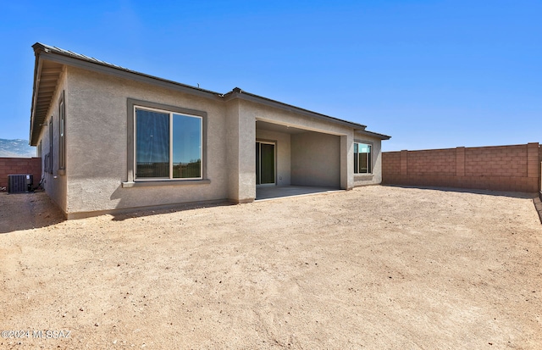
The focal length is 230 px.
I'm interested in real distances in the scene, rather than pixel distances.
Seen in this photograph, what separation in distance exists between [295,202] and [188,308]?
6.25m

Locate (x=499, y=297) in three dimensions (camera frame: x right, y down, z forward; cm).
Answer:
(229, 123, 236)

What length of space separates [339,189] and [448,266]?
356 inches

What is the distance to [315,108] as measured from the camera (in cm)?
975

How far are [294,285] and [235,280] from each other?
66 cm

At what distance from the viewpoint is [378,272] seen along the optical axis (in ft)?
9.56

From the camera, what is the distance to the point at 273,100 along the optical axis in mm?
8078

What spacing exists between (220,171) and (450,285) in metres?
6.30

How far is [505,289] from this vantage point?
2525 mm

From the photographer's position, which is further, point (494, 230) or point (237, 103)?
point (237, 103)

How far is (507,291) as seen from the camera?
8.18ft

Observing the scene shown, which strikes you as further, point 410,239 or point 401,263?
point 410,239

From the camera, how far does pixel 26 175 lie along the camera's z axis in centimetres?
1113

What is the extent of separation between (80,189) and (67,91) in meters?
2.11

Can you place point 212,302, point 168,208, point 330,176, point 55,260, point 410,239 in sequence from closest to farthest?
1. point 212,302
2. point 55,260
3. point 410,239
4. point 168,208
5. point 330,176

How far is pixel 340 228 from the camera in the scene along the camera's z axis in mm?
4996

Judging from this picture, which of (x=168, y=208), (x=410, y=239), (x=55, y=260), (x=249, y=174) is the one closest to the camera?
(x=55, y=260)

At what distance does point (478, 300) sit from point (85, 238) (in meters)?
5.59

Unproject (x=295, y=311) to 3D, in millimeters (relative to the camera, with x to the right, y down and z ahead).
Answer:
(223, 1215, 2090)

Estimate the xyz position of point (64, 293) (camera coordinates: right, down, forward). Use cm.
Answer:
(-203, 117, 231)

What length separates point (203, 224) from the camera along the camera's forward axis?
5.13m

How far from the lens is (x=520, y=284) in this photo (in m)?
2.65

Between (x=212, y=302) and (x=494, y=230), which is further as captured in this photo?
(x=494, y=230)
